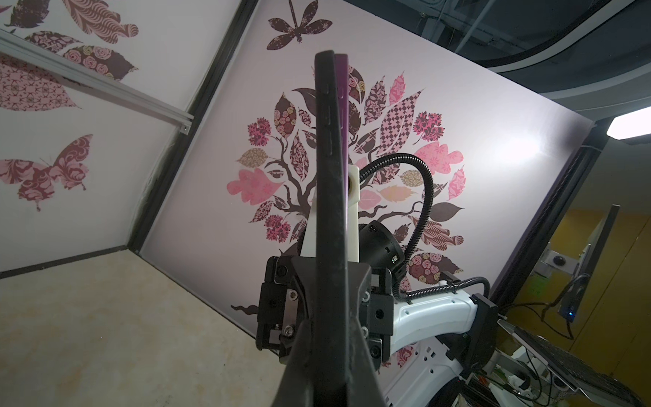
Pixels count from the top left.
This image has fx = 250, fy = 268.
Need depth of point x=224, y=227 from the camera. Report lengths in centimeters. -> About 80.4 centimeters
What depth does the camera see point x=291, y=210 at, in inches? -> About 30.4 inches
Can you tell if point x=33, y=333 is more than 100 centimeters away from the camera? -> No
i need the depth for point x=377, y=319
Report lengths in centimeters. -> About 19.0 centimeters
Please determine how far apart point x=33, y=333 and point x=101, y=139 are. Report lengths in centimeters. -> About 39.5 centimeters
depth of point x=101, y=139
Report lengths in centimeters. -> About 60.2 centimeters
